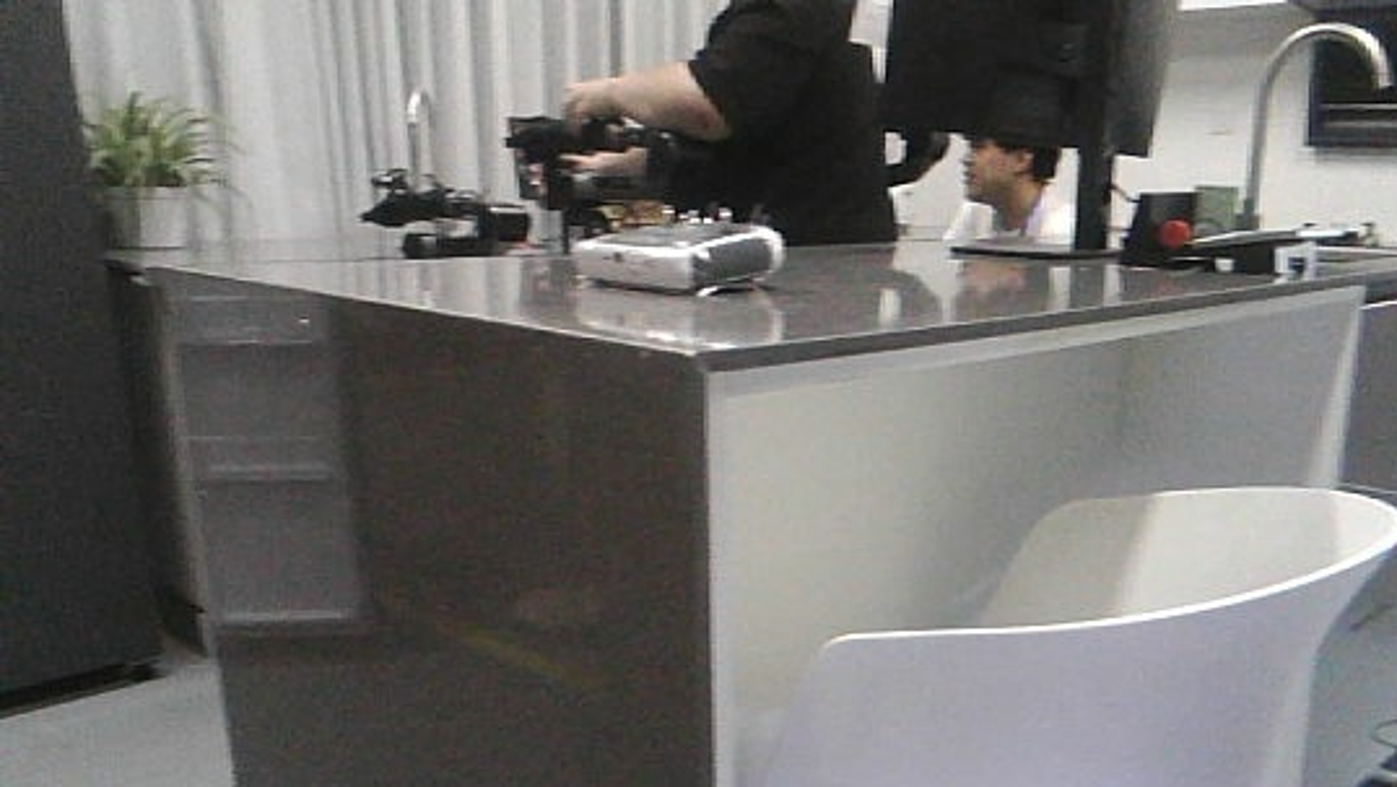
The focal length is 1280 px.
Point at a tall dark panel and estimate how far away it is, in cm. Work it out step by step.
Pixel: (53, 341)
Edge pixels: (80, 118), (80, 689)
Size in pixels = 689 - 118 = 571 px
True size: about 110.1 cm
Depth = focal length * true size / size in pixels = 1280 * 110.1 / 571 = 246.8 cm
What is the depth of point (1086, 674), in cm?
92.8
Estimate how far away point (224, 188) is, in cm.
317.3
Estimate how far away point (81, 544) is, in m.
2.50
